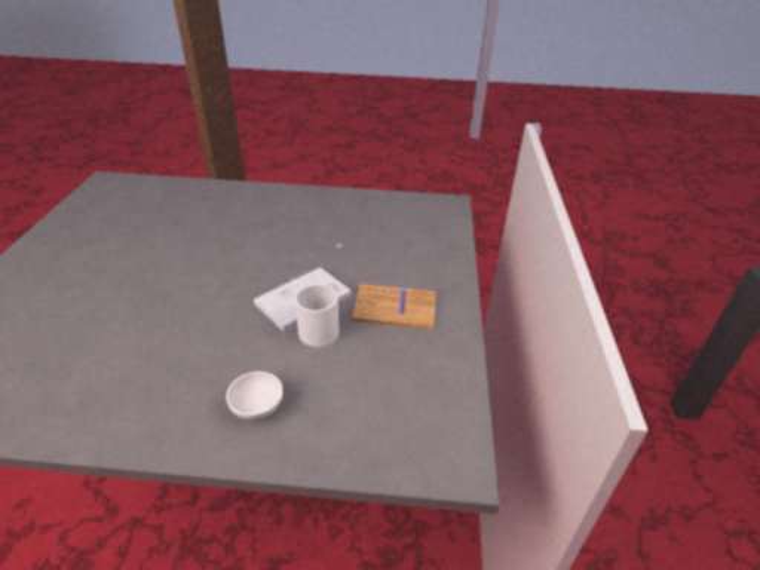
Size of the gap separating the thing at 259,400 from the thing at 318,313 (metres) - 0.12 meters
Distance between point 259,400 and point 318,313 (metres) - 0.19 meters
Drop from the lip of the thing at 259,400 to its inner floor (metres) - 0.03 meters
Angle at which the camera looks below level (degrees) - 39°
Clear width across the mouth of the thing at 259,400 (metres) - 0.09 meters
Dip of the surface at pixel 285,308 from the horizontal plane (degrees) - 0°
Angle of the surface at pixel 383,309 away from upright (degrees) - 90°
